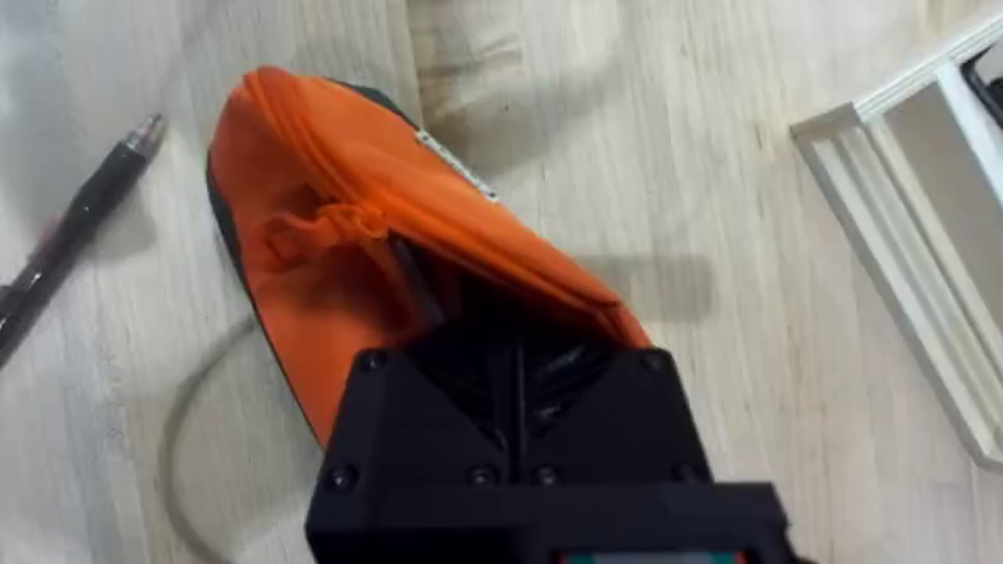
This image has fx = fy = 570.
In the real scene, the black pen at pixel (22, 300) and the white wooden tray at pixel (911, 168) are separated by 0.372 meters, point to point.
